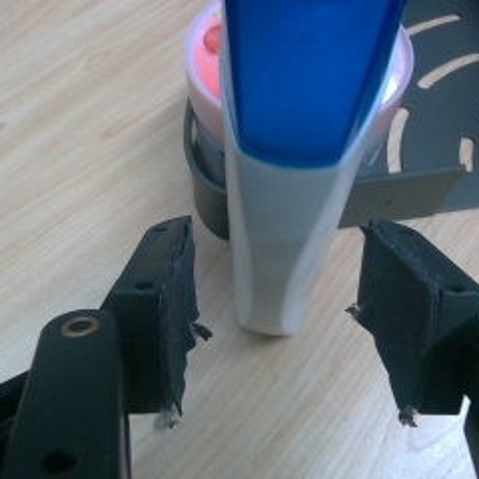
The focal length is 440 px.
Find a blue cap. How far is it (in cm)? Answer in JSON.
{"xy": [312, 44], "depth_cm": 6.6}
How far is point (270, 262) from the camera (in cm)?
11.3
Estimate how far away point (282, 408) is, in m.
0.183
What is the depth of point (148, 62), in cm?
28.6
